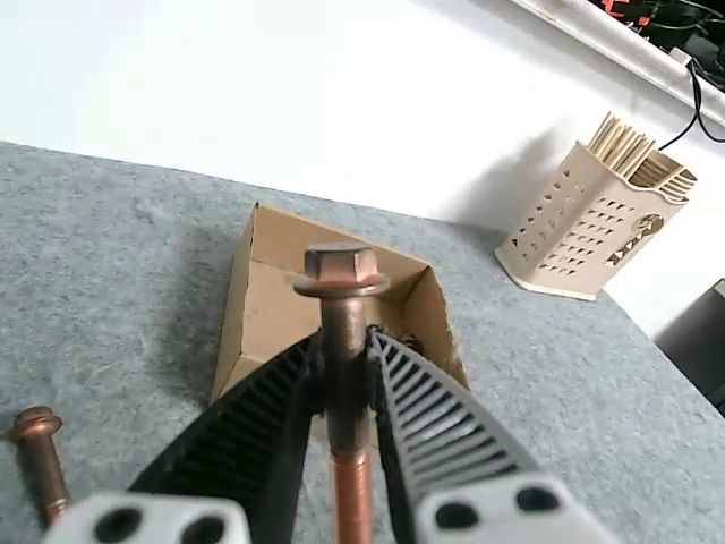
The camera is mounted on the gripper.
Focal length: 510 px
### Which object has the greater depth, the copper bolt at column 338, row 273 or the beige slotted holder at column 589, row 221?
The beige slotted holder.

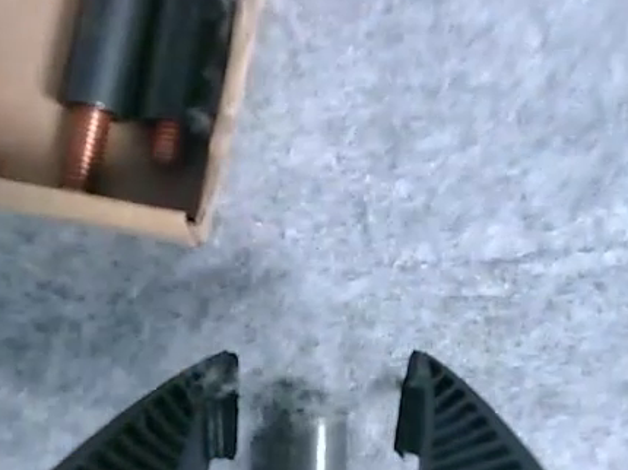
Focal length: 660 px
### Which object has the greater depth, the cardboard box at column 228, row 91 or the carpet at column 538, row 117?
The carpet.

